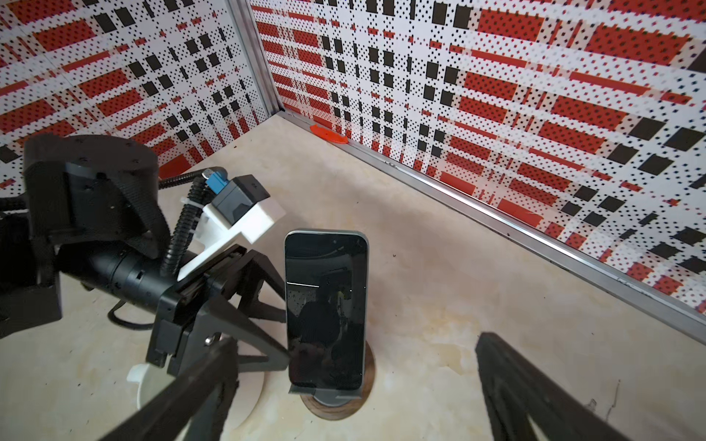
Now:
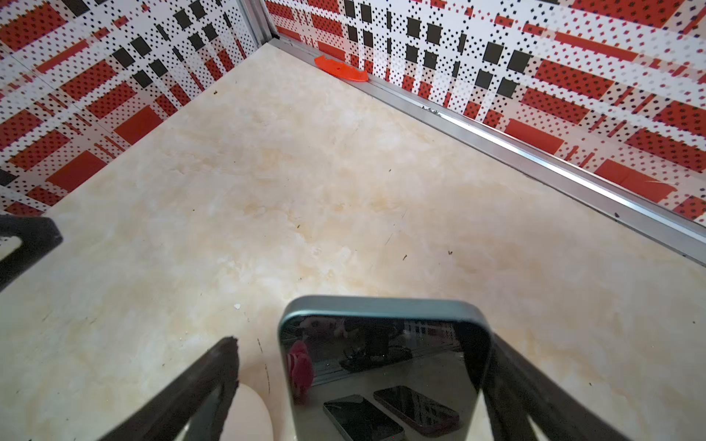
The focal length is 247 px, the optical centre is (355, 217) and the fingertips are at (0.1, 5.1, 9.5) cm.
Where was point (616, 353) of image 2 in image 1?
[495, 316]
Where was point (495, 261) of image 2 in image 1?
[423, 261]
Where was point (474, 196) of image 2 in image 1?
[413, 220]
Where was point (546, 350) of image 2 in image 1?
[452, 316]
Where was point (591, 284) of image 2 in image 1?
[483, 275]
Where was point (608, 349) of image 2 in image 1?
[490, 314]
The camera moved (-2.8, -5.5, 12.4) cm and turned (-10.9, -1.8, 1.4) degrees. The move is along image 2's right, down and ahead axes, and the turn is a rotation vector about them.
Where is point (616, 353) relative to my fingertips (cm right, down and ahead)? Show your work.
Match in image 1: (495, 316)
Lens distortion: small
Corrected for the turn = (495, 316) rotated by (10.9, 1.8, -1.4) degrees = (499, 263)
Disparity in x = 499 − 616 = -117 px
Pixels from centre = 499 − 355 = 144 px
Depth = (focal length × move right − pixels from centre × move ahead) ÷ disparity = (247 × (-2.8) − 144 × 12.4) ÷ (-117) = (-691.6 − 1785.6) ÷ (-117) = -2477.2 ÷ (-117) = 21.2 cm
Right of the camera ≈ 22.5 cm
Down from the camera ≈ 11.0 cm
From the fingertips = (right, down, depth) − fingertips = (22.5, 11.0, 21.2) − (0.1, 5.1, 9.5) = (22.4, 5.9, 11.7) cm
Between the fingers? no
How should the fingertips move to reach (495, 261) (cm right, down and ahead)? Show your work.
Match in image 1: (423, 261)
Lens distortion: small
Corrected for the turn = (423, 261) rotated by (10.9, 1.8, -1.4) degrees = (431, 212)
Disparity in x = 431 − 495 = -64 px
Pixels from centre = 431 − 355 = 76 px
Depth = (focal length × move right − pixels from centre × move ahead) ÷ disparity = (247 × (-2.8) − 76 × 12.4) ÷ (-64) = (-691.6 − 942.4) ÷ (-64) = -1634 ÷ (-64) = 25.5 cm
Right of the camera ≈ 14.5 cm
Down from the camera ≈ 4.2 cm
From the fingertips = (right, down, depth) − fingertips = (14.5, 4.2, 25.5) − (0.1, 5.1, 9.5) = (14.4, -0.9, 16.0) cm
Between the fingers? no
